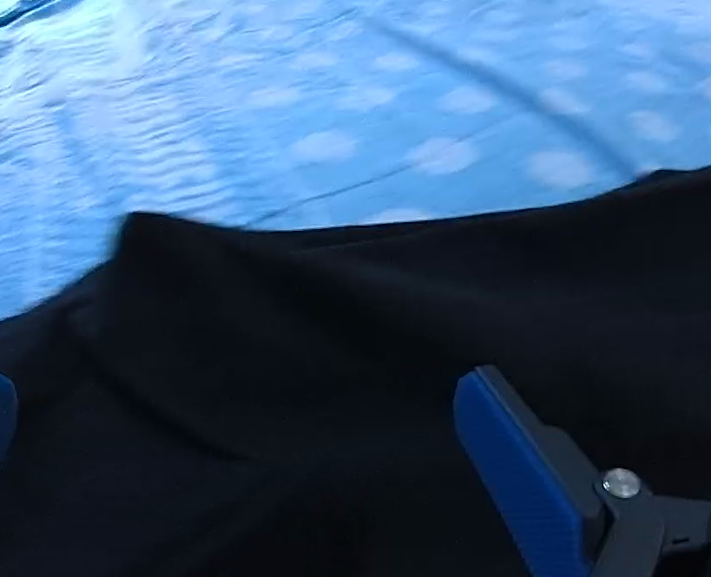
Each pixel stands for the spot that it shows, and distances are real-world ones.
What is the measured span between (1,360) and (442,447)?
0.473ft

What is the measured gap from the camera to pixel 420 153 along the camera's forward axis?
25.1cm

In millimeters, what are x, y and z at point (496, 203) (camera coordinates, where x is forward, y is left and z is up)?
(222, -62, 35)

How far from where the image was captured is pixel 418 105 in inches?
11.19

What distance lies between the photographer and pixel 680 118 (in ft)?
0.87

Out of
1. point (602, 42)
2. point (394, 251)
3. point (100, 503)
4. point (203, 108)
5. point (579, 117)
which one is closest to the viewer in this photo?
point (100, 503)

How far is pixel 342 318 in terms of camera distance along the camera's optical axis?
6.67 inches

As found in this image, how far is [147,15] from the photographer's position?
1.490 ft

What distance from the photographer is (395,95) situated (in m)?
0.30

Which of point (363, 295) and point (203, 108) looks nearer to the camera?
point (363, 295)

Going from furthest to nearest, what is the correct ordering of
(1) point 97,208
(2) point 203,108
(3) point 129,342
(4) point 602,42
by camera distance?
(4) point 602,42 → (2) point 203,108 → (1) point 97,208 → (3) point 129,342

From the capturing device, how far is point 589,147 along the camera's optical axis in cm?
24.8

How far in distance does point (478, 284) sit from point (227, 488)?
0.11 meters

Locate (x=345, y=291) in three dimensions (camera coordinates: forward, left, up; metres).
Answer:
(0.173, 0.003, -0.001)

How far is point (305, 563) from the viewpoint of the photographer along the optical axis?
0.13 metres

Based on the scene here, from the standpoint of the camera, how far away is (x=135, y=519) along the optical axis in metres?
0.13

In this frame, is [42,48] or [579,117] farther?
[42,48]

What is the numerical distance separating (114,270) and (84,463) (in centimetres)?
6.5

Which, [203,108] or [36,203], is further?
[203,108]

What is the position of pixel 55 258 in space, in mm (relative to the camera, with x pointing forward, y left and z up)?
(209, 132, 11)

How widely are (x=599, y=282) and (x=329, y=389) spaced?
0.11 metres

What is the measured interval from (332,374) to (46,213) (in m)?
0.17

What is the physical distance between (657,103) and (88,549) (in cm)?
35.1
